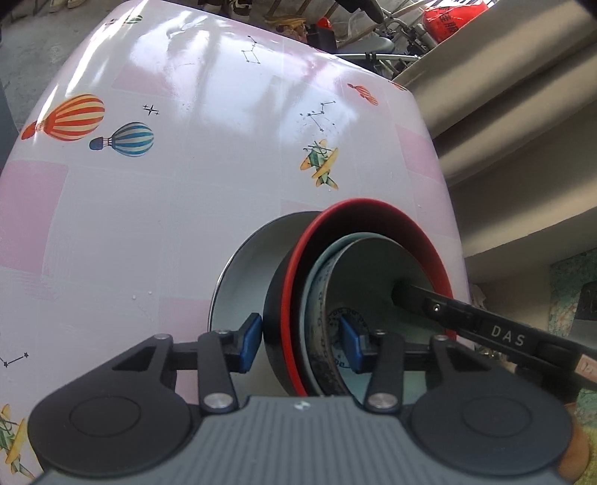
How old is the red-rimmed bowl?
Can't tell from the photo

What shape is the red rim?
Round

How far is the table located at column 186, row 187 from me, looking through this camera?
0.215m.

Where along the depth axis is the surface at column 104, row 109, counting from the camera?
0.188m.

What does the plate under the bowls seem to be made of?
Metal, likely steel

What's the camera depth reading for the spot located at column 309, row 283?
0.128m.

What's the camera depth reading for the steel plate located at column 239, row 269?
0.187m.

